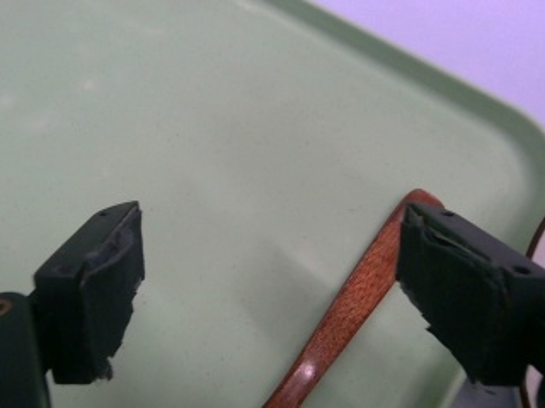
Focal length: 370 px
[request] Am I right that the green tray @ (135, 128) is closer to the camera than the wooden spoon handle @ (355, 306), or not?
[reply] no
[request] How far away does pixel (258, 199) sit from the point where this was shot, in inches? Leave out the unit.
[reply] 6.2
[request] Pixel (114, 33) is less than 3.5 inches from camera, true?
[reply] no
[request] Work out how far the wooden spoon handle @ (355, 306) is from pixel (125, 294). Measure in inches. Leave out the unit.
[reply] 3.4
